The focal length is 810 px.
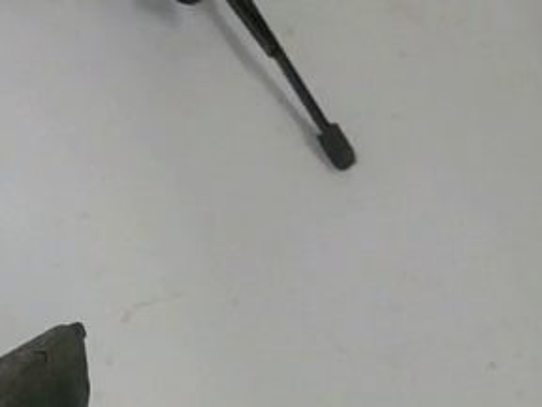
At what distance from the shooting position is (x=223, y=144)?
1.270 feet

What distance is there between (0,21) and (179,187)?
12.0 cm

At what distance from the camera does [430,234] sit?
0.380 m

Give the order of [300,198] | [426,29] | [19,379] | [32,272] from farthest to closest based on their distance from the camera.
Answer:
[426,29], [300,198], [32,272], [19,379]

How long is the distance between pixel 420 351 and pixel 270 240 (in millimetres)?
84

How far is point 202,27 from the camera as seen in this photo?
413 mm

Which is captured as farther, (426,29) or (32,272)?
(426,29)

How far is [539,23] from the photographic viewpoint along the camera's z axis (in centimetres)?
43.8

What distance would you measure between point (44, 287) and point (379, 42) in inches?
8.09

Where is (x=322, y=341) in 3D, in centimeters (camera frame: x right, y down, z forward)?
(2.3, 6.1, 35.3)

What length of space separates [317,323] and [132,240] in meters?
0.089

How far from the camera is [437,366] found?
35.4 cm

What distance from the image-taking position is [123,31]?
0.407m

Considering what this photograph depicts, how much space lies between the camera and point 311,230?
37.4 centimetres

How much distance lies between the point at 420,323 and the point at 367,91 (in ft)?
0.397

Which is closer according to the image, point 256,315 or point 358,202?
point 256,315

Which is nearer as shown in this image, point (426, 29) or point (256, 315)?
point (256, 315)

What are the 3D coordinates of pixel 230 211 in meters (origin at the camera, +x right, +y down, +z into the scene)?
(-0.017, 0.004, 0.374)

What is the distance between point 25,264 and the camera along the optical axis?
1.161 feet

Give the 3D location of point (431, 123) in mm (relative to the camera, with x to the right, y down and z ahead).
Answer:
(82, -40, 404)

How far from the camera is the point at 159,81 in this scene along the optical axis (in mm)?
397

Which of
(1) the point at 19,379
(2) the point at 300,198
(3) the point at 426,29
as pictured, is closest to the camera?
(1) the point at 19,379

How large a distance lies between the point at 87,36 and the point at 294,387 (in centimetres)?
19.6
